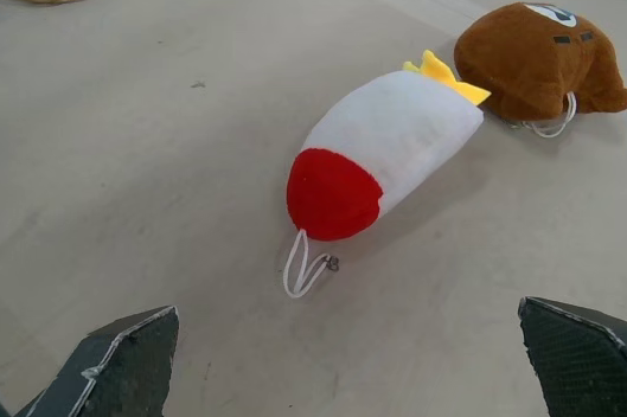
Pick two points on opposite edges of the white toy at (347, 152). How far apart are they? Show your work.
Actual size ≈ 5.6 cm
Edges: (318, 122), (397, 203)
Size in pixels = √((397 − 318)² + (203 − 122)²) = 113 px
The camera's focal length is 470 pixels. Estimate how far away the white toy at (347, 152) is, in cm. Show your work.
Depth = focal length × actual size / size in pixels = 470 × 5.6 / 113 = 23.3 cm
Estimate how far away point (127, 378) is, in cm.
7.6
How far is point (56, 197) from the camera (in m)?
0.226
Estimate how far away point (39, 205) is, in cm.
22.3
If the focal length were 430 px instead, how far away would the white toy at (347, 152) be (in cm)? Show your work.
Depth = focal length × actual size / size in pixels = 430 × 5.6 / 113 = 21.3 cm
